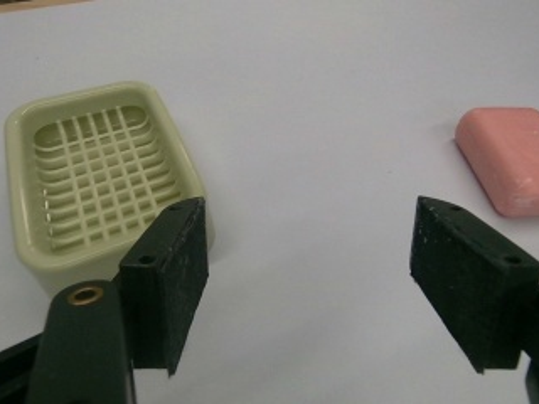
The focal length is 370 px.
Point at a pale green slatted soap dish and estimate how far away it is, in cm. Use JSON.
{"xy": [101, 169], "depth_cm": 20.8}
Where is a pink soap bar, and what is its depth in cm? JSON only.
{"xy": [538, 180], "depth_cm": 20.1}
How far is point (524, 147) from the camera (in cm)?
21.7
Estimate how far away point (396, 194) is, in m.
0.224
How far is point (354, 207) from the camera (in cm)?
21.6
